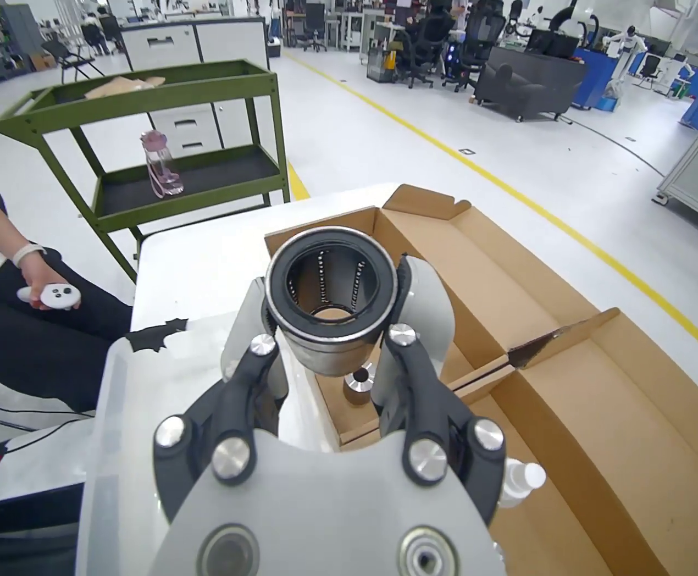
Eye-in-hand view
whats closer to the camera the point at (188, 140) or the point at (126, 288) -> the point at (126, 288)
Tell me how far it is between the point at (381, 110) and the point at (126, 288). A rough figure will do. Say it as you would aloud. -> two hundred ninety-seven centimetres
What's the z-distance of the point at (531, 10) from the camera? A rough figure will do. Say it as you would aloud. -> two hundred seventy-eight centimetres
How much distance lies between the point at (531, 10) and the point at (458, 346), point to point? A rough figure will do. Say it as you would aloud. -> four hundred sixty-seven centimetres
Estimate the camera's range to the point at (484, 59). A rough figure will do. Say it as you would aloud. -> three hundred seventeen centimetres
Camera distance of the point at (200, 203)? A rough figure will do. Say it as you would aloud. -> eighty-eight centimetres
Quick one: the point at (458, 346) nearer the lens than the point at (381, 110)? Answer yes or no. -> yes
